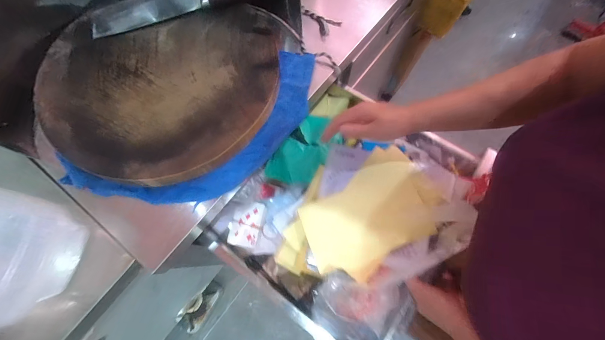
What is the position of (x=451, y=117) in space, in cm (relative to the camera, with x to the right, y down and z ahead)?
(21.4, -7.6, 38.8)

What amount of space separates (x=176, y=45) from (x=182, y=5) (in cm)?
7.4

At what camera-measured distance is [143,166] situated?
0.384 meters

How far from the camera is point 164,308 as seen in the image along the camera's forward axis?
40.50 inches

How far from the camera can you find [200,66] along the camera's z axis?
44.4 cm

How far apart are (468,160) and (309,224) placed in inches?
12.59

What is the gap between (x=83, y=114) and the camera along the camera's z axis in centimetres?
41.0

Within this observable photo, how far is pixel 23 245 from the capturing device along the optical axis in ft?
1.364

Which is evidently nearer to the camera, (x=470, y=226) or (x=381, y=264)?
(x=470, y=226)

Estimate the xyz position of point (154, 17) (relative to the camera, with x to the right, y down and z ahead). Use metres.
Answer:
(-0.251, -0.260, 0.459)

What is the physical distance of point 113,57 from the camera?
455 mm

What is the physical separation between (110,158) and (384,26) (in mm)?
612

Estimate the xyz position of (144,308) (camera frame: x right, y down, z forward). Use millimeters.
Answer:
(-591, 517, 1006)

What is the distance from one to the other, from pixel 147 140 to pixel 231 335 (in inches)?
40.15

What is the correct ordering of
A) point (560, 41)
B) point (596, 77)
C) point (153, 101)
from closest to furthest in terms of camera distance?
point (596, 77)
point (153, 101)
point (560, 41)

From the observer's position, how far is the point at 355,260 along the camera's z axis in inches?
17.79

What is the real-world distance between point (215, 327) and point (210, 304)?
0.129 metres

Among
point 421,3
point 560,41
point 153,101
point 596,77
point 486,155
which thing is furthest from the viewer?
point 560,41

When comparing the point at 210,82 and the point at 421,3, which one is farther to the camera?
the point at 421,3

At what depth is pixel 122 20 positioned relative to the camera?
1.512ft

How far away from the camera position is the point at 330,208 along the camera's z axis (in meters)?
0.477

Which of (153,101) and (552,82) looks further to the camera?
(153,101)

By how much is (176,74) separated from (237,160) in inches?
6.93
